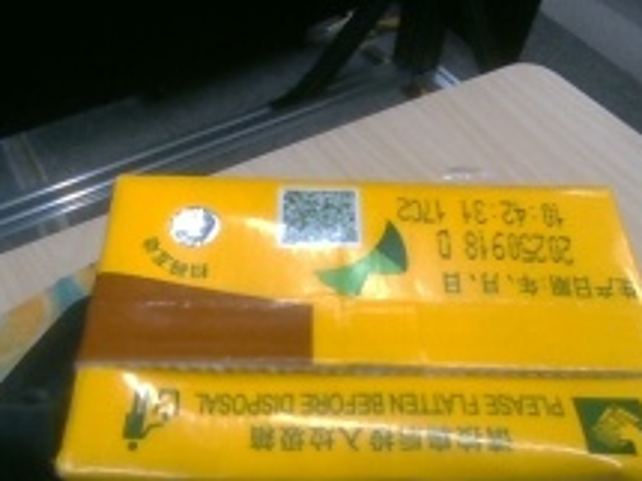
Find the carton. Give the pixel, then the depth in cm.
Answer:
(371,374), 6.7 cm

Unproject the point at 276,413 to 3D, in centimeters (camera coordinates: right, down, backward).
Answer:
(-0.5, 1.7, -6.4)

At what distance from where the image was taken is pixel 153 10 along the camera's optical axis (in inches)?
42.10

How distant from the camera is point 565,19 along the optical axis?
1.833 m

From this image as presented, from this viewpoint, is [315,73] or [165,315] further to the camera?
[315,73]

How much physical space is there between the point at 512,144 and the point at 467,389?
1.257ft

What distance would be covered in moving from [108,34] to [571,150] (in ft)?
2.784

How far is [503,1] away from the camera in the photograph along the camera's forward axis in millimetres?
1416

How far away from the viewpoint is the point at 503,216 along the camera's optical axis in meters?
0.081

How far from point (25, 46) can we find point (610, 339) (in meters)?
1.070

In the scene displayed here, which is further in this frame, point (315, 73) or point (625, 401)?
point (315, 73)

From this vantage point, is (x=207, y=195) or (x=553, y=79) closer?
(x=207, y=195)

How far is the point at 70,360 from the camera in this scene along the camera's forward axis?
0.246 ft

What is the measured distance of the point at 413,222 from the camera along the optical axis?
0.079 m

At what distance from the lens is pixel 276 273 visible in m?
0.074

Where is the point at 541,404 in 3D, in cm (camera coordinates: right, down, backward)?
(2.2, 1.7, -6.7)

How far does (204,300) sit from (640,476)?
0.157ft

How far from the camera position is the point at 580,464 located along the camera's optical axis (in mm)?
63
